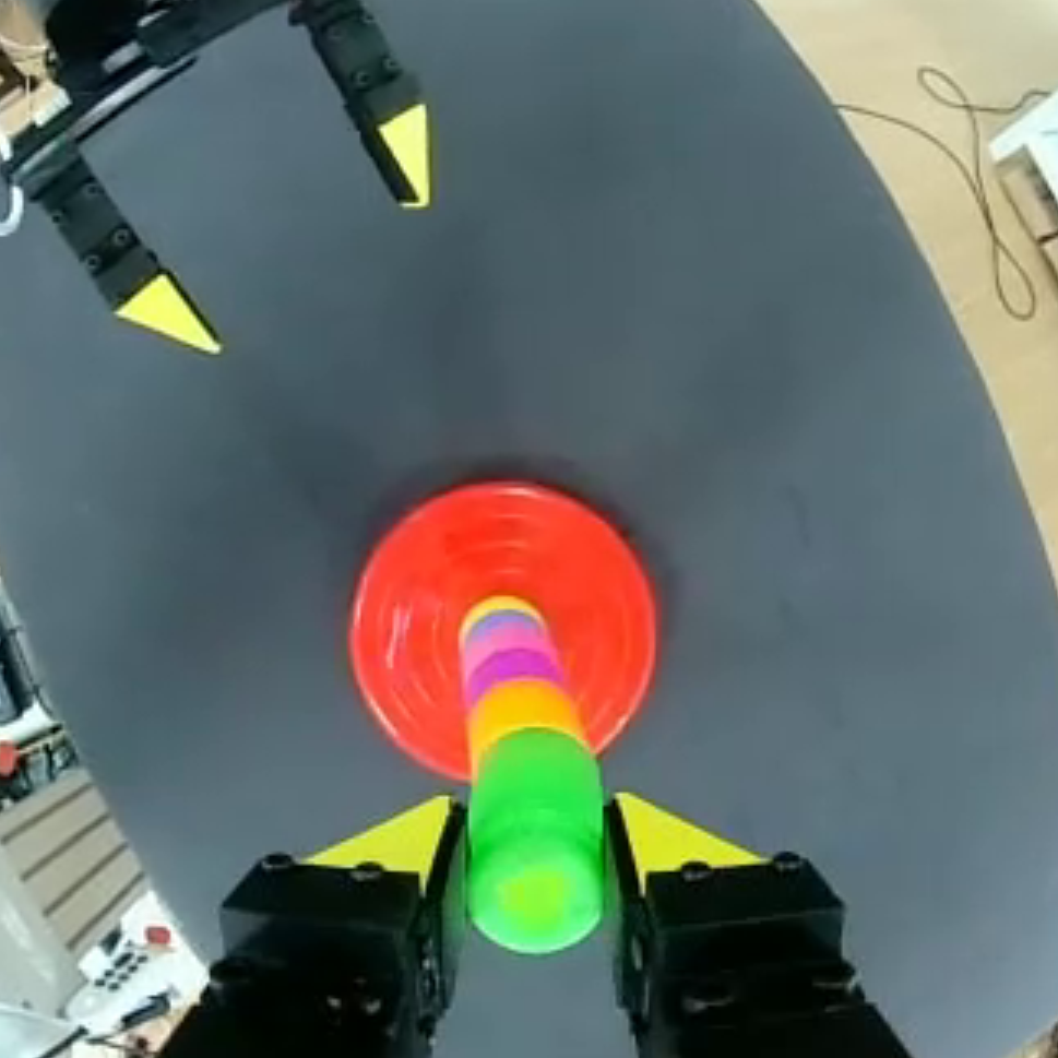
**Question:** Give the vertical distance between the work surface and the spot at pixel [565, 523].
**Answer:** About 2.1 cm.

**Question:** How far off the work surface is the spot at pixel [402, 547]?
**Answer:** About 2.0 cm.

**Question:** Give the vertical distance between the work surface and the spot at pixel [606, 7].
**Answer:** About 0.0 cm.

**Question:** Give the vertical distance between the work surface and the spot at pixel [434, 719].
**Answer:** About 2.5 cm.

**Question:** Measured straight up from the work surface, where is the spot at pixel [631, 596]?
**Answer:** About 2.1 cm.

